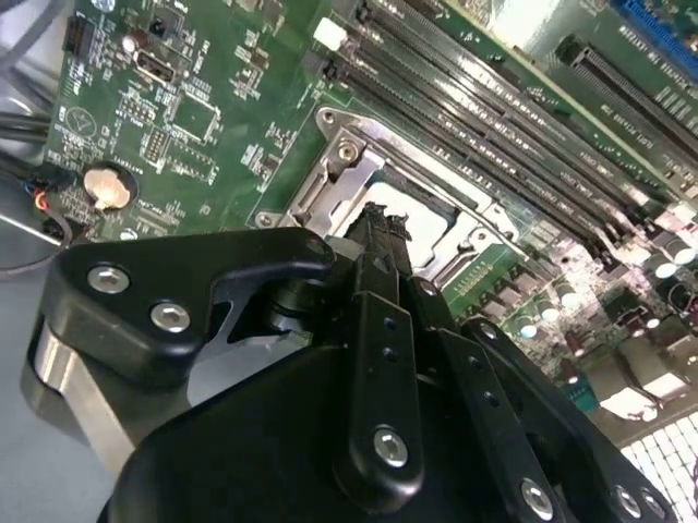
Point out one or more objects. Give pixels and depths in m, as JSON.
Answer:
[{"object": "cpu", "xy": [428, 228], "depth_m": 0.186}]

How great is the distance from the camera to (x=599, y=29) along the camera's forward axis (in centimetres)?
14.5

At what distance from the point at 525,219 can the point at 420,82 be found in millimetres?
77

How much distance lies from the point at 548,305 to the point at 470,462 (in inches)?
6.21

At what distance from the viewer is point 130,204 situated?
19.8cm

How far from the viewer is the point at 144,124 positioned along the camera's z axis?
0.576ft

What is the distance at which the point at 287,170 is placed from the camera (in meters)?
0.183

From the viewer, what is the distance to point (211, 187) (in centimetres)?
19.1

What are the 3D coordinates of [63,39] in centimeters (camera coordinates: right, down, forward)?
(-11.3, -8.8, 17.1)

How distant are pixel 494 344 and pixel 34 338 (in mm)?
99

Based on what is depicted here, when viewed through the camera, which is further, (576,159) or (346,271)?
(576,159)

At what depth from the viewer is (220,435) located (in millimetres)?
60

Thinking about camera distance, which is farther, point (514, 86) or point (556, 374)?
point (556, 374)

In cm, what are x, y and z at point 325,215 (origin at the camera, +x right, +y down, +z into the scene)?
(-0.9, -1.9, 18.6)

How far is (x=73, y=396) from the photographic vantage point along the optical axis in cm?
7.1

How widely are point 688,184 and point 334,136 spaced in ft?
0.470

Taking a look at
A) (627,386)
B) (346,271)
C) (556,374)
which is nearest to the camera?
(346,271)

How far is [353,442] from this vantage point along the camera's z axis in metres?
0.061
